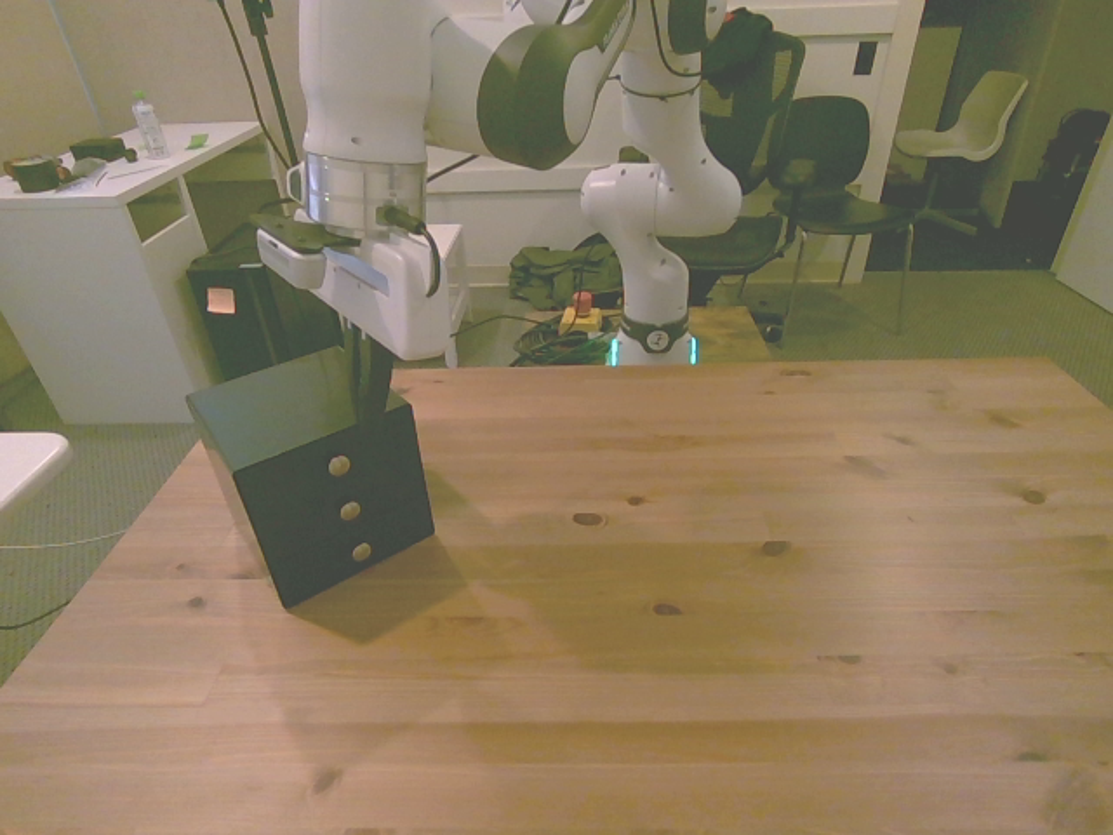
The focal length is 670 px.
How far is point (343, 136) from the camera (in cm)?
44.6
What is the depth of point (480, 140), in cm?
50.1
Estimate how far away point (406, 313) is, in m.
0.455
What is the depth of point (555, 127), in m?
0.477
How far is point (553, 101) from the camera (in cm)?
46.6
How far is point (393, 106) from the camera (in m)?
0.445
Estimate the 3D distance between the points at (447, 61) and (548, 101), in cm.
8.1
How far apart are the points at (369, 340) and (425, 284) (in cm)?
9.8
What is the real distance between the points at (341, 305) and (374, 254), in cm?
8.2
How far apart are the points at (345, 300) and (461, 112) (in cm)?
16.6
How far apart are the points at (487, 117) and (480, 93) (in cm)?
1.6
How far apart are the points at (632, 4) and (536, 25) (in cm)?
17.4
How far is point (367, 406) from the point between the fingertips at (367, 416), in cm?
2.0
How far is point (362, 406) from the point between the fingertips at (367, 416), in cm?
2.3
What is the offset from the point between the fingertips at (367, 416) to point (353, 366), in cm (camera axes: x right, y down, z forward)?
-0.4, -4.2, -2.7
